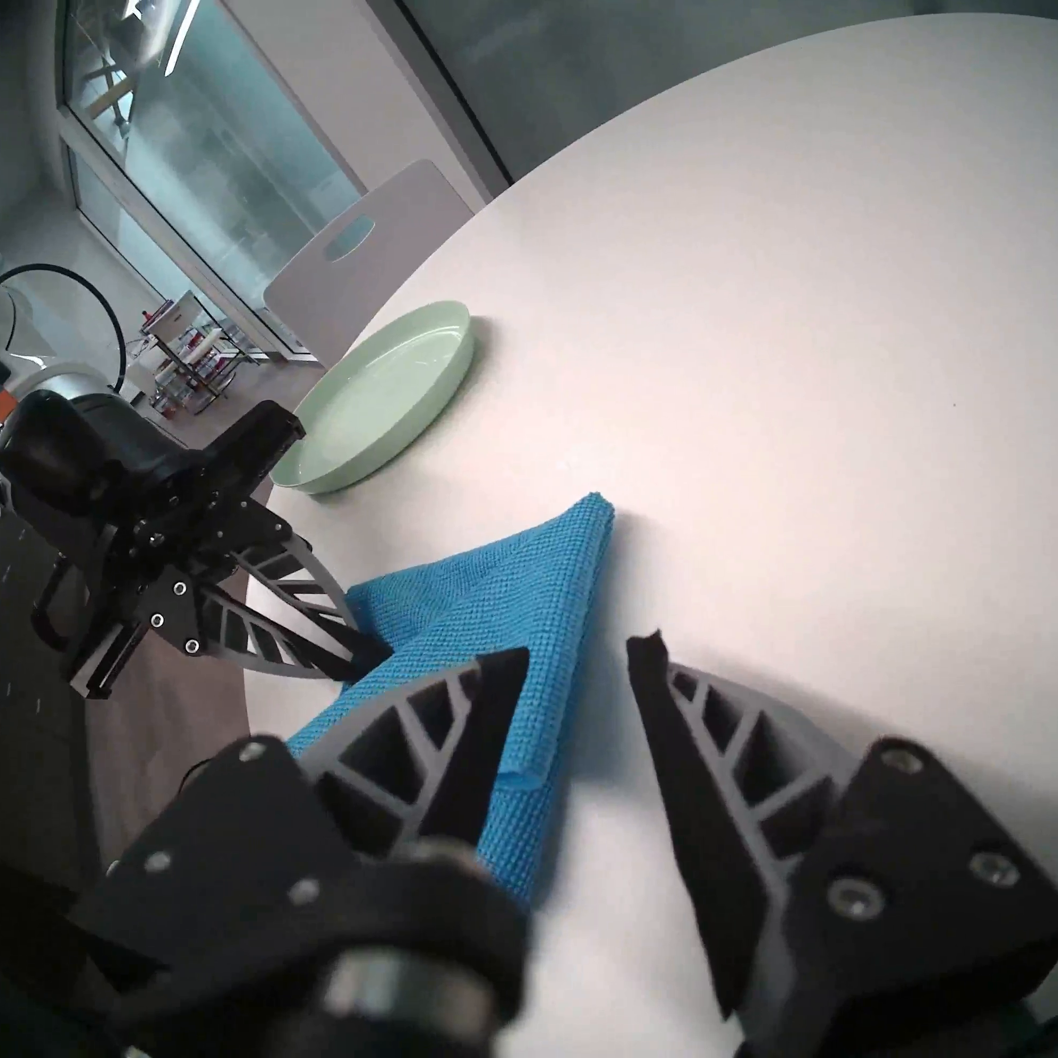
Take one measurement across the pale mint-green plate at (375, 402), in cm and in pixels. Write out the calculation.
True size ≈ 18.3 cm
Edge pixels: (284, 486), (469, 314)
Size in the image = √((469 − 284)² + (486 − 314)²) = 253 px
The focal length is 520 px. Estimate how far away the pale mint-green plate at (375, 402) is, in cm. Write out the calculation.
Distance = focal length × true size / size in the image = 520 × 18.3 / 253 = 37.6 cm
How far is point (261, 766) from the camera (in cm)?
6.8
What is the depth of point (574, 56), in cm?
83.6
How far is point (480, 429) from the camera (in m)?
0.292
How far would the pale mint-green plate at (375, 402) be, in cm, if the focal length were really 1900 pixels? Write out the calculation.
Distance = focal length × true size / size in the image = 1900 × 18.3 / 253 = 137.4 cm
